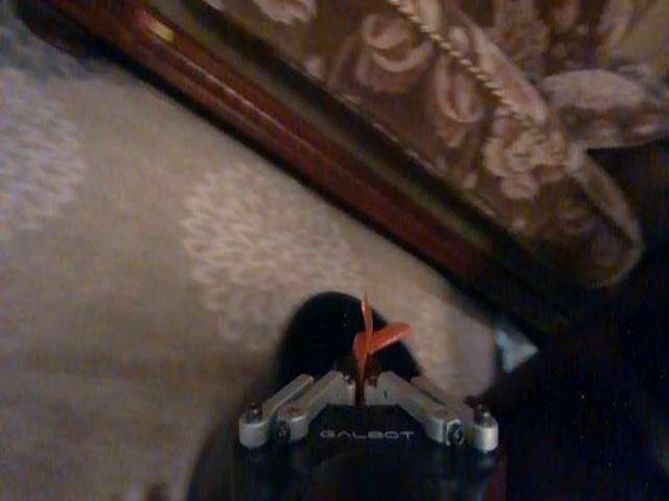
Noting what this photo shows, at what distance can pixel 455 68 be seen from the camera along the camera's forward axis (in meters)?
0.663

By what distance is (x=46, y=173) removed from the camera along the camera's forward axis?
0.545 meters

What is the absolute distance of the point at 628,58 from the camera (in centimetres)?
139.1

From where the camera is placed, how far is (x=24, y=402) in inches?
15.67

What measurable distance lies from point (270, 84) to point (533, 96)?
59.4cm

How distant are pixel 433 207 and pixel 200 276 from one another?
0.609 metres

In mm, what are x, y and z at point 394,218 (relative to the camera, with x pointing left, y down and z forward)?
(-151, -74, 926)

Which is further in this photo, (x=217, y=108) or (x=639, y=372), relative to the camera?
(x=217, y=108)

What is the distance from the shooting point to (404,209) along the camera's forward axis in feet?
3.010

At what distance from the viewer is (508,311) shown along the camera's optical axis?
1.300m

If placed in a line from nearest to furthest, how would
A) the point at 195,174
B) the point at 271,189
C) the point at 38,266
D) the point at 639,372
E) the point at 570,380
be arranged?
the point at 38,266, the point at 639,372, the point at 570,380, the point at 195,174, the point at 271,189

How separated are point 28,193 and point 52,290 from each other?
138 mm

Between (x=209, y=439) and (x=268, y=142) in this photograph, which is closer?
(x=209, y=439)

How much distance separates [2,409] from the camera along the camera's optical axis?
0.385 metres

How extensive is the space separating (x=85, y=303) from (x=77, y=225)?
0.110 metres

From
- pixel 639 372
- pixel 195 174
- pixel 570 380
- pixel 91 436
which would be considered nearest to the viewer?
pixel 91 436

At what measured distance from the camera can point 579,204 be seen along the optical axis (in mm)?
857

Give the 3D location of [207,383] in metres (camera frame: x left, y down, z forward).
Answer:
(0.206, 0.152, 0.532)

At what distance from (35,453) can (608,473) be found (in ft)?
2.566

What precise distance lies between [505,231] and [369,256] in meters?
0.356

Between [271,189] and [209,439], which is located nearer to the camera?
[209,439]

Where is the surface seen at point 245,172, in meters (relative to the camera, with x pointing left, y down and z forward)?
(0.229, -0.151, 0.831)

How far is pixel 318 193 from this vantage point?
3.177 ft
